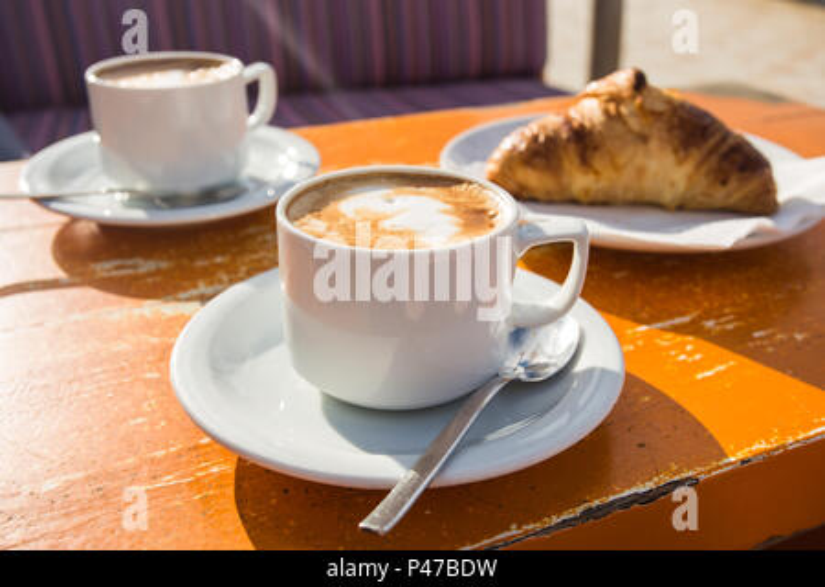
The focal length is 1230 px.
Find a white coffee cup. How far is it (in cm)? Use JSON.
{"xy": [415, 327], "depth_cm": 42.3}
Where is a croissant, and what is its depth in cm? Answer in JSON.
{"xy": [633, 155], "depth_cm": 62.6}
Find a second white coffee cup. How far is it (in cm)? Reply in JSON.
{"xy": [176, 121], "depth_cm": 60.4}
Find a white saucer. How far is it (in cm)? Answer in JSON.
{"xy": [369, 439], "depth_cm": 42.6}
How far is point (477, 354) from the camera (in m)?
0.44
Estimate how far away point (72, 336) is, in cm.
50.8
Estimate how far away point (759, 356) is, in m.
0.49
